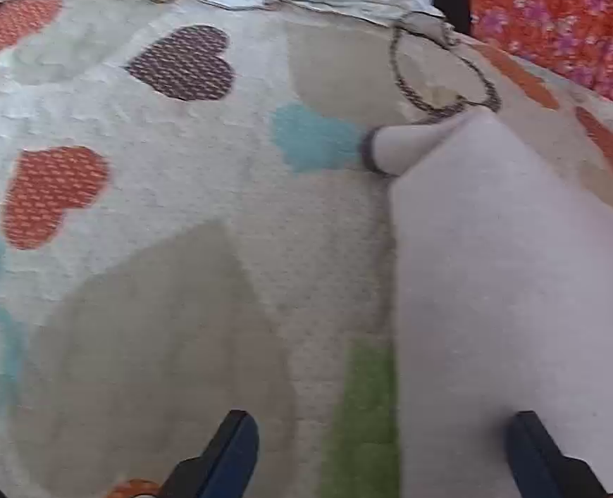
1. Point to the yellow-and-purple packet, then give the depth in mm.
The camera can't see the yellow-and-purple packet from here.
